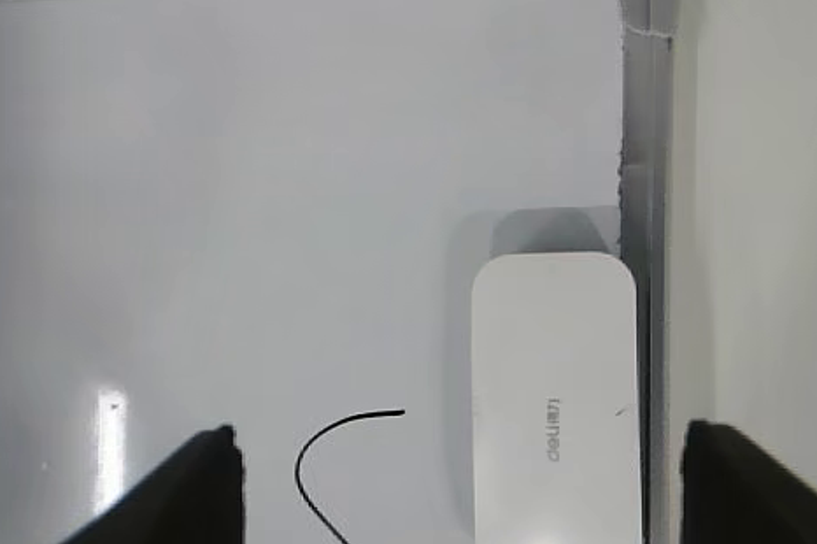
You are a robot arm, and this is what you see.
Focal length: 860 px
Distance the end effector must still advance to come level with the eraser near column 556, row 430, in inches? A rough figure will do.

7

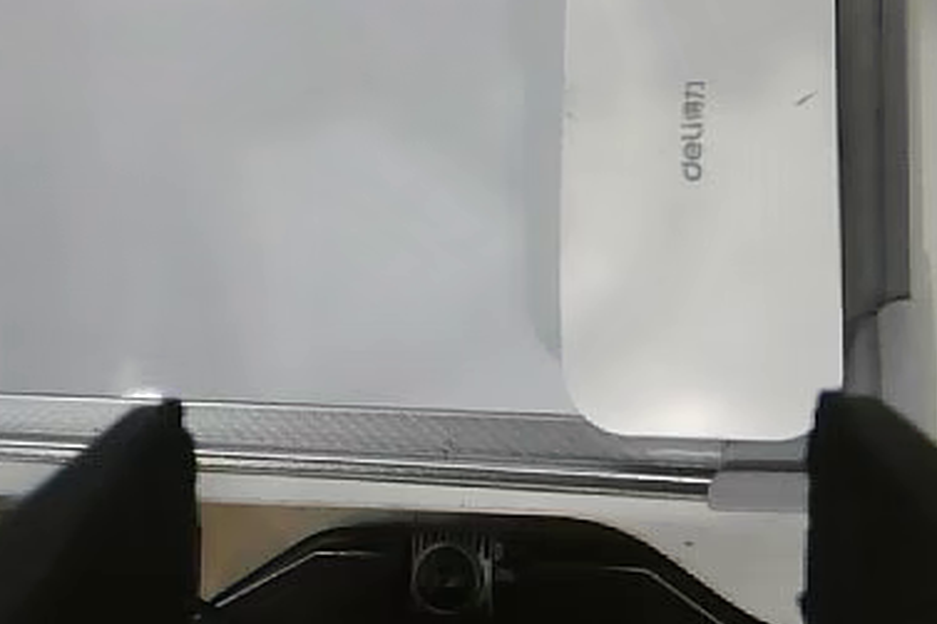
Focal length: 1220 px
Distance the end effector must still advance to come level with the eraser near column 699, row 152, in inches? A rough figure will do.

6

